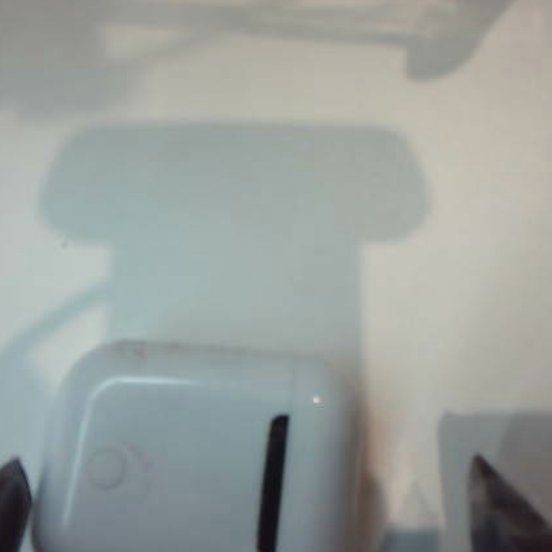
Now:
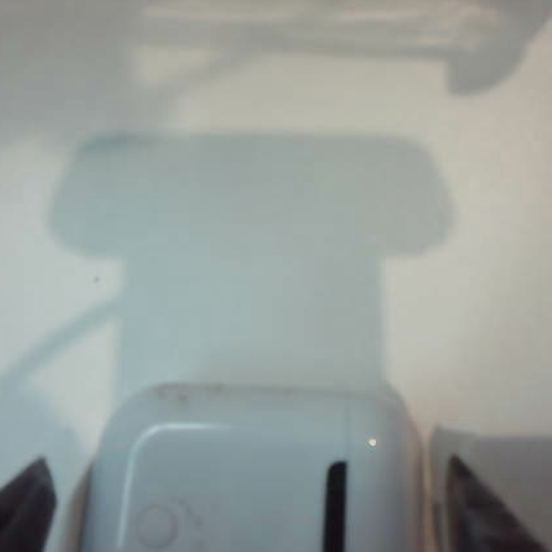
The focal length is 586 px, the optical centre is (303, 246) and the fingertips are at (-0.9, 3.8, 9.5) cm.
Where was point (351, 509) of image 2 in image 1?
[290, 459]
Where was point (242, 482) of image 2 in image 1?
[190, 431]
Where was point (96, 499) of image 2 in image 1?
[54, 444]
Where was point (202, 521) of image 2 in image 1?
[151, 465]
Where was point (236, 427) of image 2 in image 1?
[188, 382]
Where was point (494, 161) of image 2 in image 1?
[449, 146]
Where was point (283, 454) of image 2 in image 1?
[229, 407]
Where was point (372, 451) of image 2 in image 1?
[316, 408]
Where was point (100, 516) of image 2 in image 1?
[57, 459]
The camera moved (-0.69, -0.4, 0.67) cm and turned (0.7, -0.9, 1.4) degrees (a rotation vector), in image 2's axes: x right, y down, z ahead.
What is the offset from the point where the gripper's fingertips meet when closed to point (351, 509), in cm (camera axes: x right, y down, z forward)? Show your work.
In image 1: (290, 459)
Lens distortion: small
With the camera's turn undone = (290, 459) rotated by (-0.7, 0.9, -1.4) degrees = (304, 467)
Shift in x = 304 - 351 = -47 px
Pixels from centre = 304 - 303 = 1 px
Depth = (focal length × move right - pixels from centre × move ahead) / shift = (586 × (-0.69) - 1 × 0.67) / (-47) = (-404.34 - 0.67) / (-47) = -405.01 / (-47) = 8.6 cm
Right of the camera = (x - centre x) × depth / focal length = (351 - 303) × 8.6 / 586 = 0.7 cm
Down from the camera = (y - centre y) × depth / focal length = (509 - 246) × 8.6 / 586 = 3.9 cm
Offset = (right, down, depth) - fingertips = (0.7, 3.9, 8.6) - (-0.9, 3.8, 9.5) = (1.6, 0.1, -0.9) cm
Would the fingertips close on that exact spot? yes
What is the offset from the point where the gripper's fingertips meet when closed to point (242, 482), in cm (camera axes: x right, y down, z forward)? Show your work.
In image 1: (190, 431)
Lens distortion: small
With the camera's turn undone = (190, 431) rotated by (-0.7, 0.9, -1.4) degrees = (204, 441)
Shift in y = 441 - 482 = -41 px
Pixels from centre = 441 - 246 = 195 px
Depth = (focal length × move down - pixels from centre × move ahead) / shift = (586 × (-0.4) - 195 × 0.67) / (-41) = (-234.4 - 130.65) / (-41) = -365.05 / (-41) = 8.9 cm
Right of the camera = (x - centre x) × depth / focal length = (242 - 303) × 8.9 / 586 = -0.9 cm
Down from the camera = (y - centre y) × depth / focal length = (482 - 246) × 8.9 / 586 = 3.6 cm
Offset = (right, down, depth) - fingertips = (-0.9, 3.6, 8.9) - (-0.9, 3.8, 9.5) = (0.0, -0.2, -0.6) cm
Would the fingertips close on that exact spot? yes
